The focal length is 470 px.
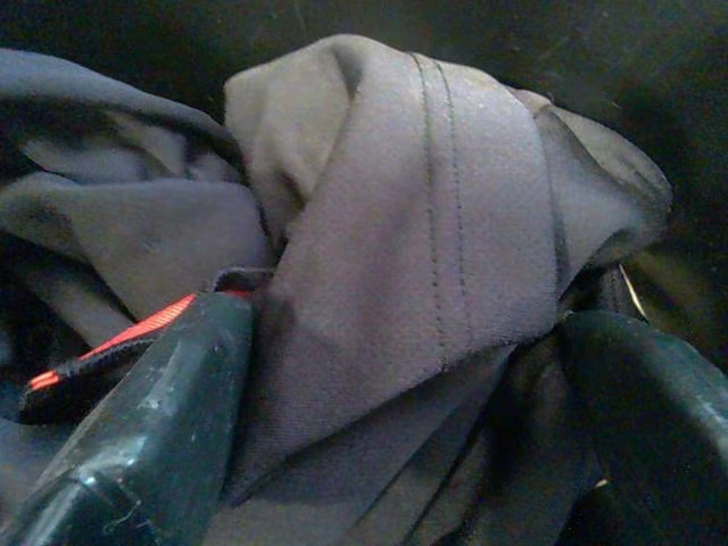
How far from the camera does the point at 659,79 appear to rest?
0.118 m

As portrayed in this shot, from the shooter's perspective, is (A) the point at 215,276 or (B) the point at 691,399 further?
(A) the point at 215,276

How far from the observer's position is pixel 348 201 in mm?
84

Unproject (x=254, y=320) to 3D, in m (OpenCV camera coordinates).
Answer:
(-0.023, 0.010, 0.093)

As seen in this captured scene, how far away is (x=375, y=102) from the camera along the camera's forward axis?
87 mm

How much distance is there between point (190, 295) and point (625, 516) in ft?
0.317

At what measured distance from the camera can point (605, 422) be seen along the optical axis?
0.082m

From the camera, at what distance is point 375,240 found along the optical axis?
8.3 centimetres

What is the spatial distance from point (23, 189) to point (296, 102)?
6.3cm

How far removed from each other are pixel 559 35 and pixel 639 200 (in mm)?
49

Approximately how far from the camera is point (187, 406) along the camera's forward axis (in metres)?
0.063

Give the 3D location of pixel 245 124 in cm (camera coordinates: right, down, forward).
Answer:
(-3.2, -3.8, 12.0)

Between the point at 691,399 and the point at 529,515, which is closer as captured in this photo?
the point at 691,399

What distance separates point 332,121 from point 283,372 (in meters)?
0.055

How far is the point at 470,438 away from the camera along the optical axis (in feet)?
0.322

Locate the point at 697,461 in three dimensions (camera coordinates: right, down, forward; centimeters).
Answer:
(4.3, 2.4, 6.0)

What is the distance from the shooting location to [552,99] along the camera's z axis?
0.126 meters

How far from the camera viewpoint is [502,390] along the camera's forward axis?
0.329 feet

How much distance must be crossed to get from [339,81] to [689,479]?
0.094m

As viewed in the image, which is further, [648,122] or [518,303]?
[648,122]

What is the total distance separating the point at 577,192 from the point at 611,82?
4.4 cm
